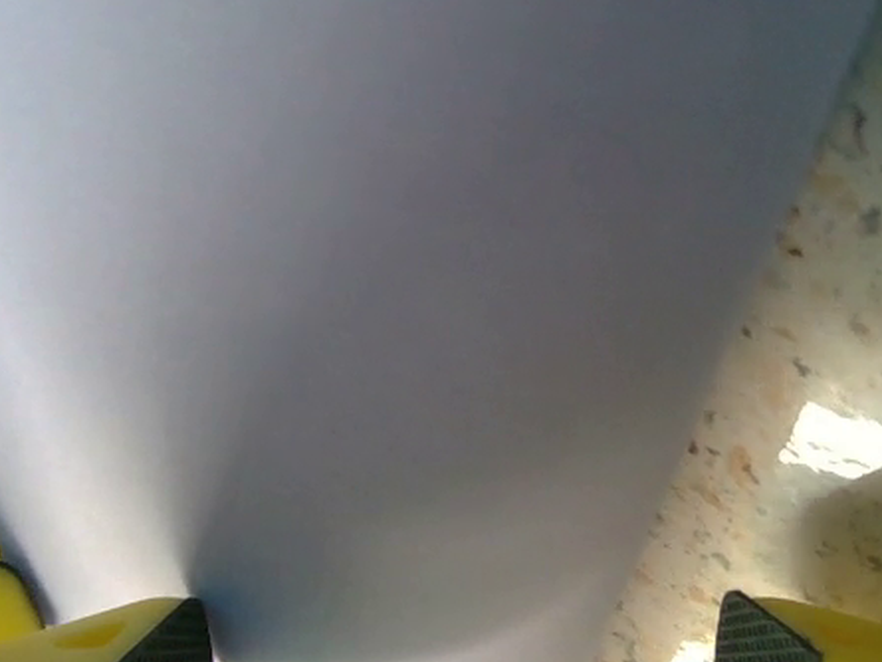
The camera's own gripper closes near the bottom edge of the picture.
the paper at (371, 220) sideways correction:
left by 0.4 inches
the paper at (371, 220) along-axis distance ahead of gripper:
0.9 inches
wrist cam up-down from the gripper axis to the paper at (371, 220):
up by 1.8 inches
